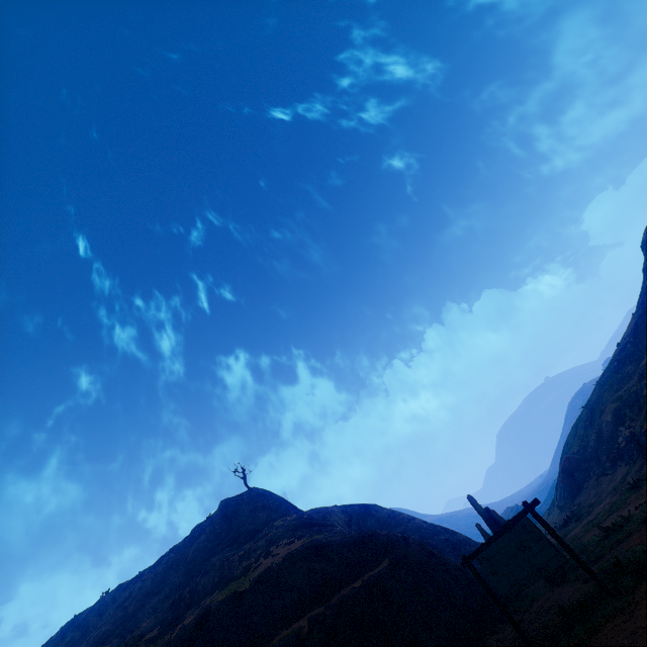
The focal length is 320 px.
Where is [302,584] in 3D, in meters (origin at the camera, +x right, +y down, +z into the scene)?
(-0.94, 11.81, 14.62)

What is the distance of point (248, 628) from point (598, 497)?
26.9 metres

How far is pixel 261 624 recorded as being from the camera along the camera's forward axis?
13.2 m

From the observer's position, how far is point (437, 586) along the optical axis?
44.0 ft

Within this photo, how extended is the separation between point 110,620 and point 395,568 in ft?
98.7

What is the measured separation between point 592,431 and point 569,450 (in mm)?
6194

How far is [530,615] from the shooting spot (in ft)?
33.7

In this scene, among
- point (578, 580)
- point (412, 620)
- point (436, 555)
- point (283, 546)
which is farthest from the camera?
point (283, 546)

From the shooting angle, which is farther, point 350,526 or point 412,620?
point 350,526

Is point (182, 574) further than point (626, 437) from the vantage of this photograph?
Yes

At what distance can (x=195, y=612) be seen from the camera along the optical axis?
18531 mm

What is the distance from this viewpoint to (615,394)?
33.2 m

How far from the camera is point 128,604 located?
29.5 m

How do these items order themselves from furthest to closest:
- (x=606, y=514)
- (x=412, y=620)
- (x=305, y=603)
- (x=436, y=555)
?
(x=606, y=514) → (x=436, y=555) → (x=305, y=603) → (x=412, y=620)

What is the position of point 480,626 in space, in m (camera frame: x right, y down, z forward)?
(5.71, 11.00, 11.75)

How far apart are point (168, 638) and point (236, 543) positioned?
52.4 ft

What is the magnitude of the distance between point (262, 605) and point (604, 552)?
43.7 ft

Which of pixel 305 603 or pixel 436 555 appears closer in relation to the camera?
pixel 305 603

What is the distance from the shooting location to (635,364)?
34.2m

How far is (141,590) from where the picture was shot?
31.0 meters

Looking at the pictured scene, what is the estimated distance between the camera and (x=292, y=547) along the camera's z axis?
19062 mm

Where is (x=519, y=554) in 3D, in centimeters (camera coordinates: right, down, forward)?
(531, 628, 879)

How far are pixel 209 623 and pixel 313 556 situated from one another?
527cm
